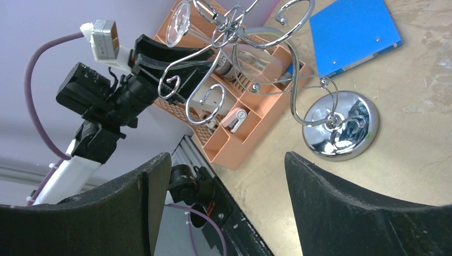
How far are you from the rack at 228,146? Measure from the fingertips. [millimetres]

Around 424 mm, I'd say.

